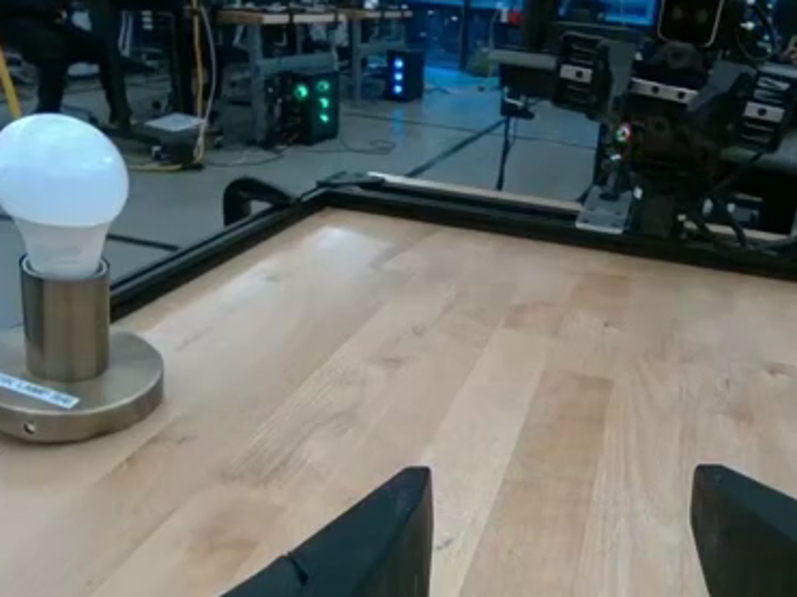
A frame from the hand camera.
In the tool frame, what's the up-or-down component of the offset to the bulb at (56, 170) from the tool axis?
A) up: 32 mm
B) down: 32 mm
Answer:
A)
lateral offset of the bulb at (56, 170) from the gripper fingers?
A) right: 215 mm
B) left: 215 mm
Answer:
B)
Along the gripper's pointing direction, would the bulb at (56, 170) lie beyond a 400 mm advance?
A) Yes
B) No
Answer:
B)
